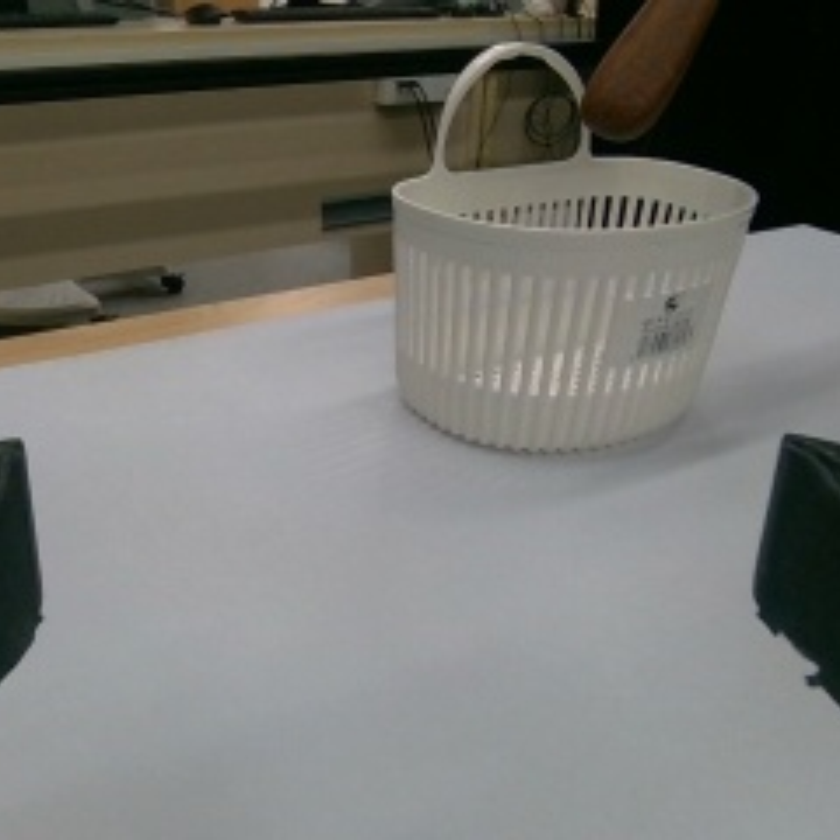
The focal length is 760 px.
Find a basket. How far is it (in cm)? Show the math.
Location: (572, 306)
Opposite edges: (395, 209), (722, 311)
Size in pixels = √((722 − 395)² + (311 − 209)²) = 343 px
Physical size ≈ 14.4 cm
Depth = focal length × physical size ÷ size in pixels = 760 × 14.4 ÷ 343 = 31.9 cm
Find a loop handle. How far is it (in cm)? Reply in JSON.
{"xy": [516, 89], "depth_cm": 159.8}
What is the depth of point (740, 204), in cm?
33.0
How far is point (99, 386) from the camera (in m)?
0.40
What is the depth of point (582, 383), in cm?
30.9
